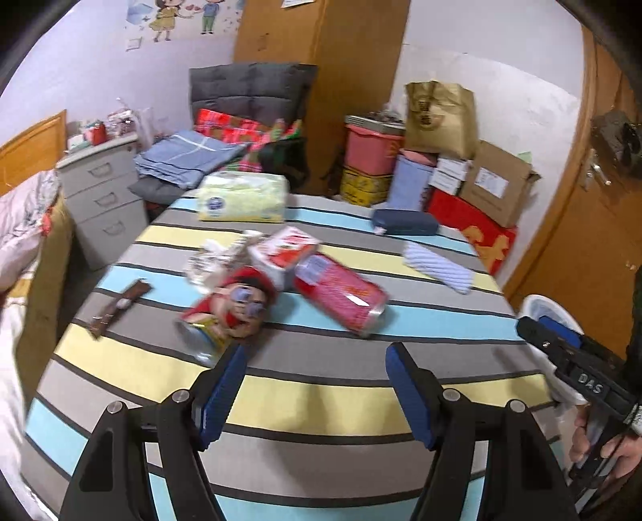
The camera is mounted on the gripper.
1. Next: the surface at x=320, y=185 or the surface at x=425, y=391, which is closer to the camera?
The surface at x=425, y=391.
2. Tell me how far into the scene the surface at x=232, y=356 sits, measured from the camera. I need it in mm. Roughly is fine.
98 mm.
3. Depth to the surface at x=490, y=388, please. I need it in mm. Roughly is fine.
195 mm.
4. is the surface at x=321, y=156 nearer to camera compared to the surface at x=506, y=153
Answer yes or no.
No.
5. Could you estimate how far the surface at x=331, y=162 is from the camera in mm? Roughly is fine.
1060 mm.
6. How far is the surface at x=506, y=153 from the surface at x=232, y=356 in mm? Roughly is fine.
984 mm.
7. How far does the surface at x=425, y=391 sit from the surface at x=321, y=156 in mm? Roughly is fine.
1093 mm.
